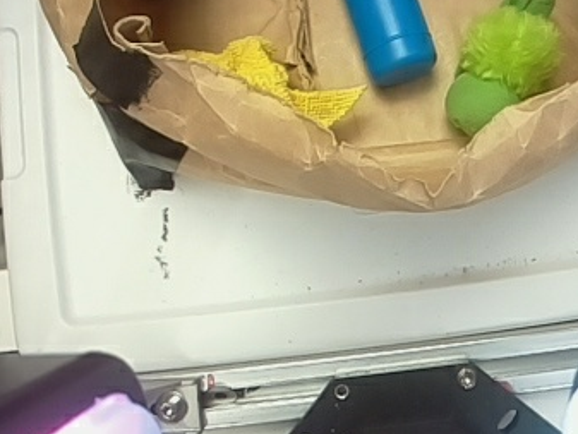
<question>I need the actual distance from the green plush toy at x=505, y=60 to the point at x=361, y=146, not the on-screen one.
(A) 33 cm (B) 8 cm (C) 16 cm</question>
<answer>(B) 8 cm</answer>
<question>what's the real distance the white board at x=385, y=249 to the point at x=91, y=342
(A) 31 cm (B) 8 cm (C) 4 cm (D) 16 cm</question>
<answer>(D) 16 cm</answer>
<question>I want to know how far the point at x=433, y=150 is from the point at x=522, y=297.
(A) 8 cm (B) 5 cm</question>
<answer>(A) 8 cm</answer>
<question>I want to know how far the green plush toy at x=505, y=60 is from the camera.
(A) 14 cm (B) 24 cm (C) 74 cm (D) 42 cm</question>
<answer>(B) 24 cm</answer>
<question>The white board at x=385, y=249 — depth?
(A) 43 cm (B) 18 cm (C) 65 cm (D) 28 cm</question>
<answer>(D) 28 cm</answer>
